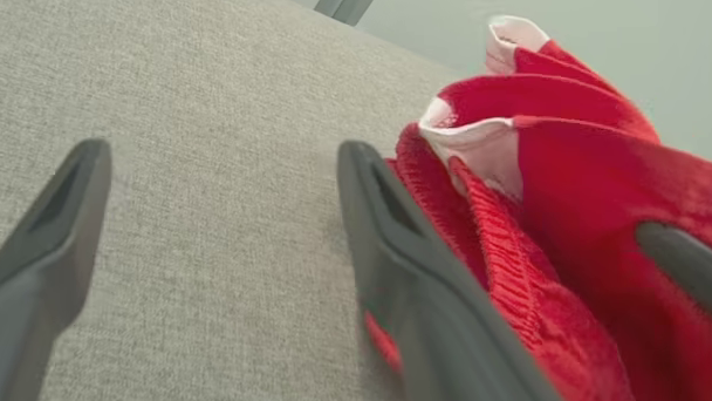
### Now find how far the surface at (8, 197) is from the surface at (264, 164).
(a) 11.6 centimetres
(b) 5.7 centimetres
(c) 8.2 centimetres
(a) 11.6 centimetres

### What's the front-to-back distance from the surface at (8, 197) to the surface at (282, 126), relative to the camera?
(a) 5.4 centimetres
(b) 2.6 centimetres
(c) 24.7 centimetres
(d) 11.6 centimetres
(d) 11.6 centimetres

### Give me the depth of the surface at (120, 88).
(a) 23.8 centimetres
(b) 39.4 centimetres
(a) 23.8 centimetres

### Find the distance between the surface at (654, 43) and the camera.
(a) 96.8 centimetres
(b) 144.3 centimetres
(a) 96.8 centimetres

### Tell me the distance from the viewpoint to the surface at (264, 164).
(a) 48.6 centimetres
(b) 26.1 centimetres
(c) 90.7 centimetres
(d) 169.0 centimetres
(b) 26.1 centimetres

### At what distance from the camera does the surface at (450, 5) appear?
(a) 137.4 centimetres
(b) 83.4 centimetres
(b) 83.4 centimetres

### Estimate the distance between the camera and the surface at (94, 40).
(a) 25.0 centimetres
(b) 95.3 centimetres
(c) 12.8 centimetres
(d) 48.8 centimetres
(a) 25.0 centimetres

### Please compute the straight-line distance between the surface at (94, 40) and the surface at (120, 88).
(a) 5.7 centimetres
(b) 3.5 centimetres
(b) 3.5 centimetres

